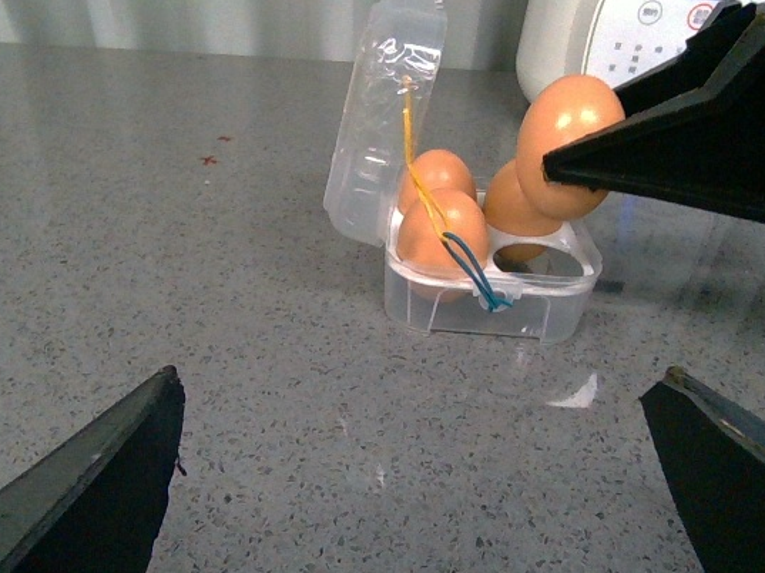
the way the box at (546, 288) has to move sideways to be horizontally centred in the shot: left.
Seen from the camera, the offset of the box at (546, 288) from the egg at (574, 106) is 0.00 metres to the left, 0.07 metres down and 0.03 metres forward.
